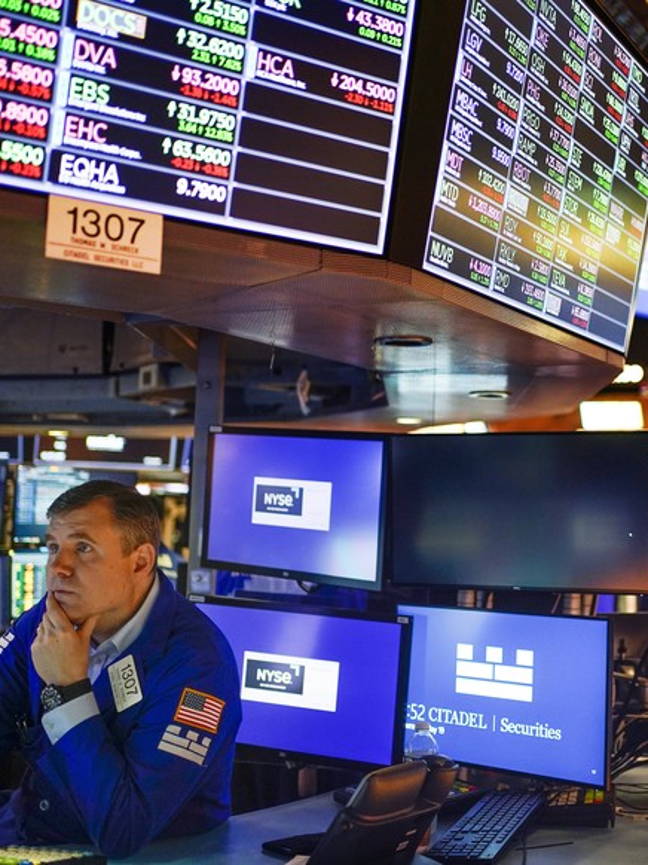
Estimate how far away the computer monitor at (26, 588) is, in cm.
484.0
